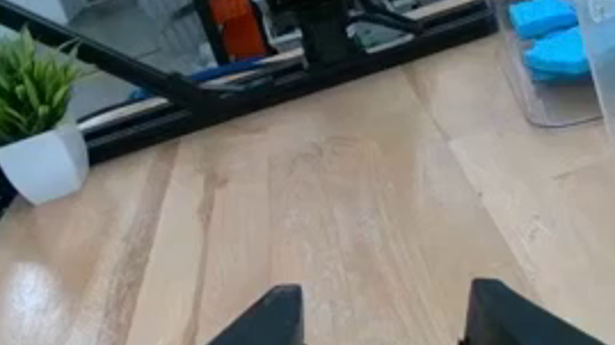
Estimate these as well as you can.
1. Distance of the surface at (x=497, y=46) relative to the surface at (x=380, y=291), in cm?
39.5 cm or so.
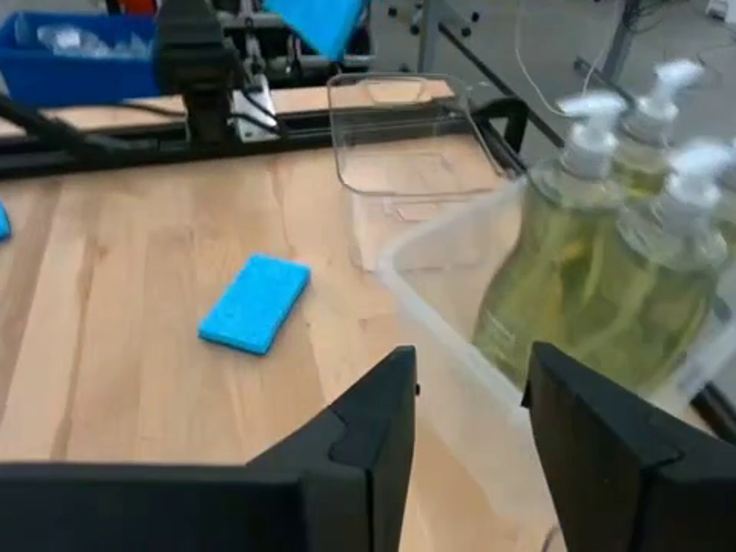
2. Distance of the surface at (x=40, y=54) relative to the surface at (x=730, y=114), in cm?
356.0 cm or so.
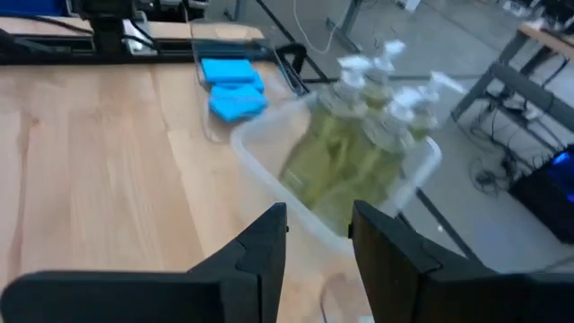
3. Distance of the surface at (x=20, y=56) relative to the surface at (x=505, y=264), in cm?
213.9 cm or so.
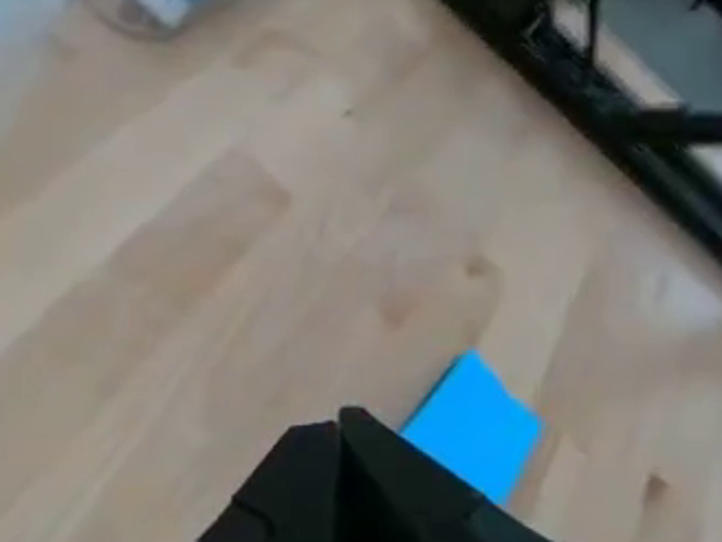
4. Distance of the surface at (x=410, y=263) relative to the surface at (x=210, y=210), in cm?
12.9 cm or so.
